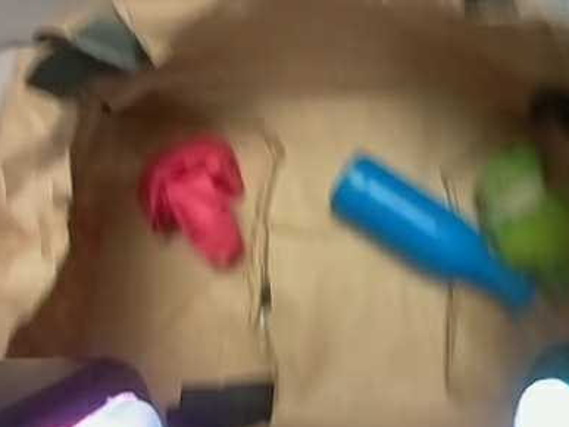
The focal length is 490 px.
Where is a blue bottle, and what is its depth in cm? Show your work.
Pixel: (371, 198)
Endpoints: (341, 178), (531, 299)
Span in pixels = √((531 − 341)² + (299 − 178)²) = 225 px
True span ≈ 12.1 cm
Distance = focal length × true span ÷ span in pixels = 490 × 12.1 ÷ 225 = 26.4 cm
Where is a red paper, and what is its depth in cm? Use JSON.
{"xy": [191, 183], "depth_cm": 23.5}
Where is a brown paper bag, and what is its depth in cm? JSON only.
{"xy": [371, 392], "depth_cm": 25.8}
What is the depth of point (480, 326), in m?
0.261
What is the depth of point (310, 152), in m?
0.279
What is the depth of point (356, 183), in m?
0.255
